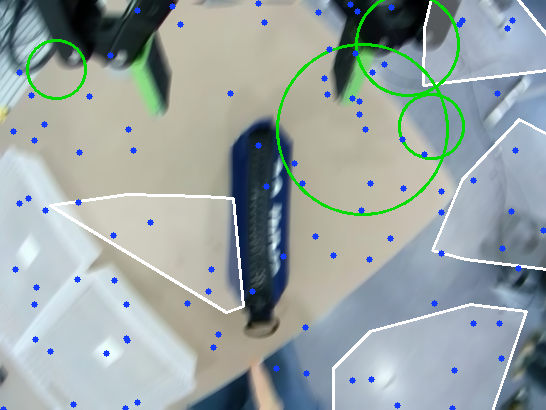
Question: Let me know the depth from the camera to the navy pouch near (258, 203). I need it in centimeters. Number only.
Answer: 31

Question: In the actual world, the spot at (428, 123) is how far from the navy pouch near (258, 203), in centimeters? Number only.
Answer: 126

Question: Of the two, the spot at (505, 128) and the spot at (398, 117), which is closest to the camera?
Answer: spot at (398, 117)

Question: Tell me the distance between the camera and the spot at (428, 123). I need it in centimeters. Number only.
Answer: 128

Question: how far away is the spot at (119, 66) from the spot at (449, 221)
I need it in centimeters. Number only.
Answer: 152

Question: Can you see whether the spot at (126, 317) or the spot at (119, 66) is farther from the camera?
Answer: spot at (126, 317)

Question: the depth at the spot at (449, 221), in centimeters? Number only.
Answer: 132

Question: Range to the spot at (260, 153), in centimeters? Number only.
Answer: 32

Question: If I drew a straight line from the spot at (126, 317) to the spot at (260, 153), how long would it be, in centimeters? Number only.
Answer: 26

